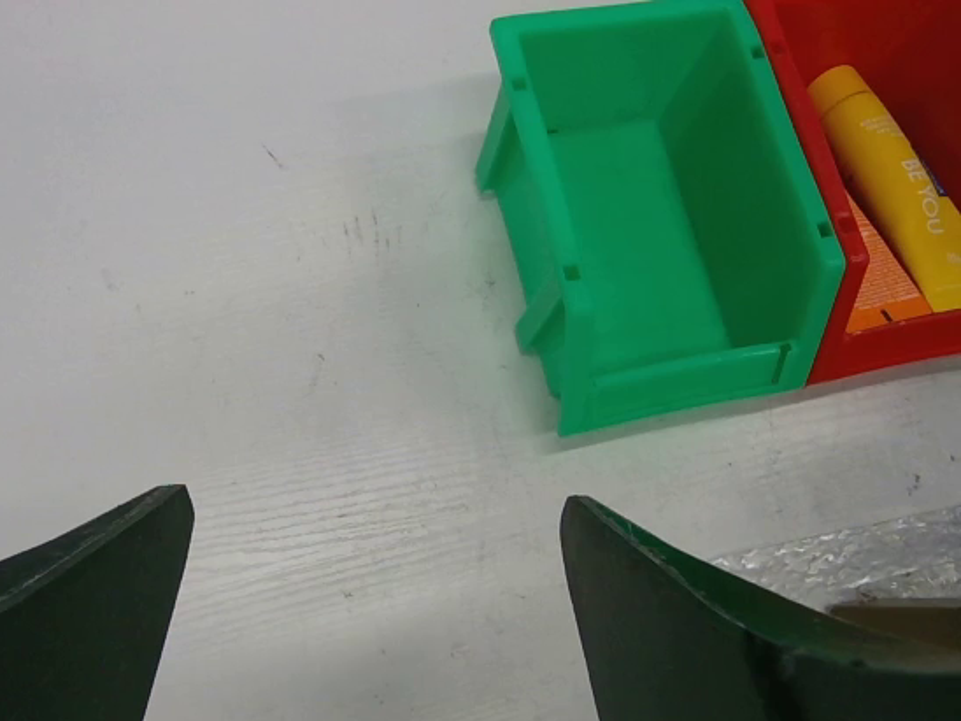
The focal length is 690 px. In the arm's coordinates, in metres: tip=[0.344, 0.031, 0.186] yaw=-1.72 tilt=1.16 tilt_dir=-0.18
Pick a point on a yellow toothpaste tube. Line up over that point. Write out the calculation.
Yellow toothpaste tube: at (909, 206)
Going straight down, the gripper lands at: (367, 566)
Offset right in the image ~ 0.260 m
Offset up in the image ~ 0.172 m
Image right, in the arm's axes = (cos(yaw), sin(yaw)) = (cos(-1.72), sin(-1.72)) = (-0.149, -0.989)
Image up, in the arm's axes = (-sin(yaw), cos(yaw)) = (0.989, -0.149)
Move = offset right * image right + offset up * image up = 0.260 * (-0.149, -0.989) + 0.172 * (0.989, -0.149) = (0.131, -0.283) m
Goal = tip + move = (0.344, 0.031) + (0.131, -0.283) = (0.475, -0.252) m
Distance to move = sqrt(0.131**2 + (-0.283)**2) = 0.312 m
Lined up to begin with (within 0.02 m)? 0.312 >= 0.02, so no
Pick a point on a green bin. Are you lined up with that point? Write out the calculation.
Green bin: at (677, 253)
Going straight down, the gripper lands at: (367, 566)
Offset right in the image ~ 0.160 m
Offset up in the image ~ 0.164 m
Image right, in the arm's axes = (cos(yaw), sin(yaw)) = (cos(-1.72), sin(-1.72)) = (-0.149, -0.989)
Image up, in the arm's axes = (-sin(yaw), cos(yaw)) = (0.989, -0.149)
Move = offset right * image right + offset up * image up = 0.160 * (-0.149, -0.989) + 0.164 * (0.989, -0.149) = (0.138, -0.183) m
Goal = tip + move = (0.344, 0.031) + (0.138, -0.183) = (0.482, -0.152) m
Distance to move = sqrt(0.138**2 + (-0.183)**2) = 0.229 m
Lined up (within 0.02 m)? 0.229 >= 0.02, so no
